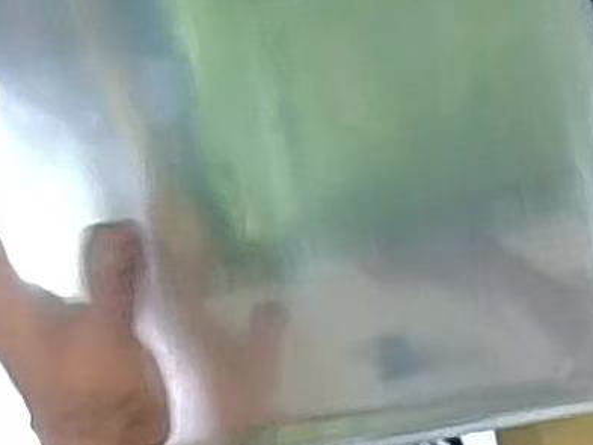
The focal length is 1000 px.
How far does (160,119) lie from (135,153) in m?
0.029

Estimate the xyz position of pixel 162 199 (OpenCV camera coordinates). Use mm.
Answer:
(-95, -16, 705)

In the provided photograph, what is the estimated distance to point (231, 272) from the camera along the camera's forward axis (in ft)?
2.378

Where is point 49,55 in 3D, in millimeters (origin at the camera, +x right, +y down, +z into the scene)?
(-161, -109, 646)

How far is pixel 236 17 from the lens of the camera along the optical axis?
0.683 meters

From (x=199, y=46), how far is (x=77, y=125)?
0.099 metres

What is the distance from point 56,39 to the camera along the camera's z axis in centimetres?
64.5

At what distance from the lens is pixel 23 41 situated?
0.631m

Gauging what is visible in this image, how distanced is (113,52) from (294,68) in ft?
0.416

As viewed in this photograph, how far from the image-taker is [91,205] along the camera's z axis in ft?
2.264

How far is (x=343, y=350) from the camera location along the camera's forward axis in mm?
745

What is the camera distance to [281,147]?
720 millimetres

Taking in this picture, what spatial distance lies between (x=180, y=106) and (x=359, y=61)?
0.422 feet

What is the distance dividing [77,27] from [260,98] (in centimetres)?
13.6

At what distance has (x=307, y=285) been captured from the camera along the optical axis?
741mm

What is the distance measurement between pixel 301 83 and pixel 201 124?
0.075 metres

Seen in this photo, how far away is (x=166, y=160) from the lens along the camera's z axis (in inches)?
27.63

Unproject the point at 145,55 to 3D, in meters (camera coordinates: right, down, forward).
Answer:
(-0.102, -0.113, 0.675)
